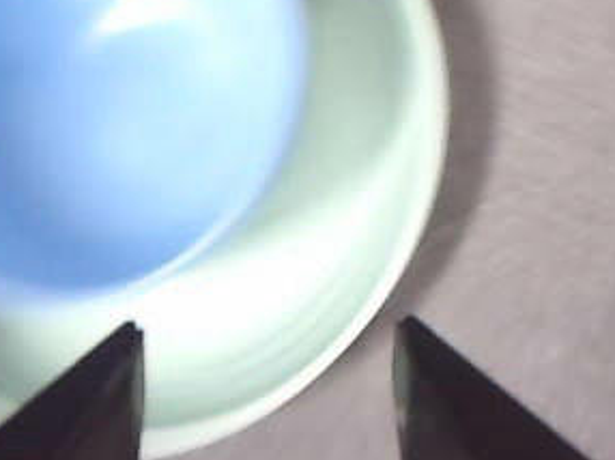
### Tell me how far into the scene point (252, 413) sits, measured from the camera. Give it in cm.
27.3 centimeters

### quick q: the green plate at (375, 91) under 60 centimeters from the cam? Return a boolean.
true

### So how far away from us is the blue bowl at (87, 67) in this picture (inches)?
12.4 inches

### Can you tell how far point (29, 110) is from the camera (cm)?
31.5 centimeters

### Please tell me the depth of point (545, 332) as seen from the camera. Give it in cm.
27.8 centimeters

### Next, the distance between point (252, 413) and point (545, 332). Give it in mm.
84 millimeters

